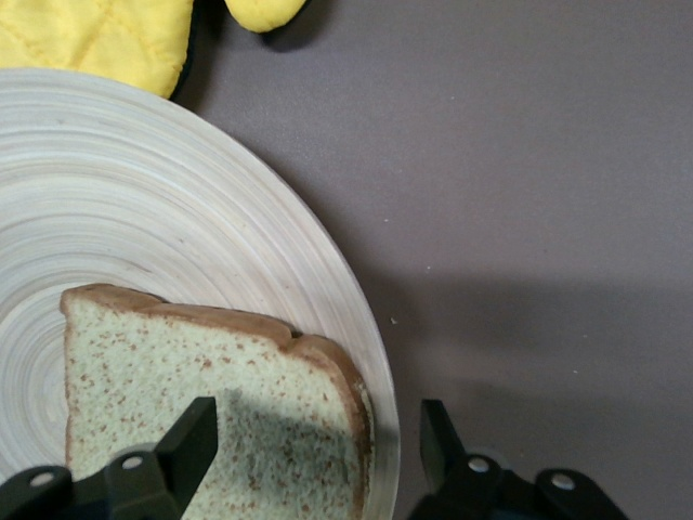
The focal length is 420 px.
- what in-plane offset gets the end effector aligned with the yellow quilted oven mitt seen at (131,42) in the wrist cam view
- Move the gripper 0.080 m to the left and 0.149 m up.
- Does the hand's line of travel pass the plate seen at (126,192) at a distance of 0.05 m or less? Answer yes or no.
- no
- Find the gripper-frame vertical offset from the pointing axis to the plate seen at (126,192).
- The gripper's vertical error to the plate seen at (126,192), expressed in its own frame, is 0.087 m up.
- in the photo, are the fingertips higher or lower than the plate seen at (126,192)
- The fingertips are lower in the photo.
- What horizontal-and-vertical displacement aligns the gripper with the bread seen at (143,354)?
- Slide 0.074 m to the left and 0.020 m up.
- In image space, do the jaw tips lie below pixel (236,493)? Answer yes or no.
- No.
